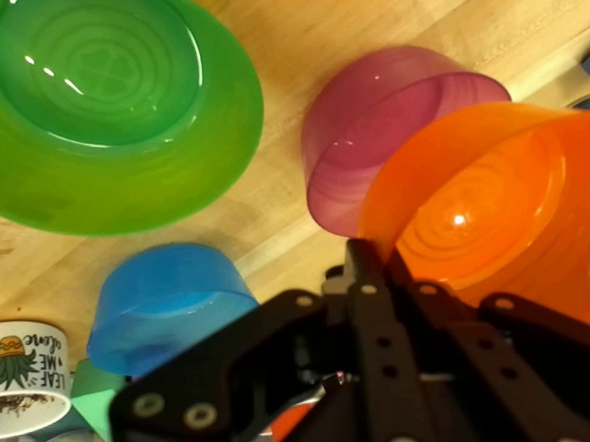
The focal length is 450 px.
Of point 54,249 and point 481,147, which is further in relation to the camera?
point 54,249

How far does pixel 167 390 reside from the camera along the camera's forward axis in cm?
8.6

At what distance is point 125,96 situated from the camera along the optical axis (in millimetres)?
209

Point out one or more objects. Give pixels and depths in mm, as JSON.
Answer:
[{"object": "white pot", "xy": [0, 377], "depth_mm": 289}, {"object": "blue bowl", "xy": [175, 289], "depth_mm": 275}, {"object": "green bowl", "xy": [95, 178], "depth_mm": 219}, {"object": "pink bowl", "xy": [372, 132], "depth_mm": 274}]

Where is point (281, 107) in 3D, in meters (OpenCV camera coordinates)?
(-0.007, -0.062, 0.245)

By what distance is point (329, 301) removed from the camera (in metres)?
0.128

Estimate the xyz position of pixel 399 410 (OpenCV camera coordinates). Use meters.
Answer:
(0.017, 0.031, 0.074)

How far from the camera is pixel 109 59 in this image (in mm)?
194

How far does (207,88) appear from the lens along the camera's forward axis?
212mm

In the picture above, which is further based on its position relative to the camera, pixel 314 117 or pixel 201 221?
pixel 201 221

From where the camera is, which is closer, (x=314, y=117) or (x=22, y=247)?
(x=314, y=117)

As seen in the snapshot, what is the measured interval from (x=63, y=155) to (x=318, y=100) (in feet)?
0.429

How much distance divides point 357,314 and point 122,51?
154mm

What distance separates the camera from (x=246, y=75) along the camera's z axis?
0.592 feet

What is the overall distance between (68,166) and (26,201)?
0.028 meters

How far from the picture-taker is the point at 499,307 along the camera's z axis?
118 mm

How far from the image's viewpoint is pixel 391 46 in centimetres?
23.7

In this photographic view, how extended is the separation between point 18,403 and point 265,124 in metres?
0.292
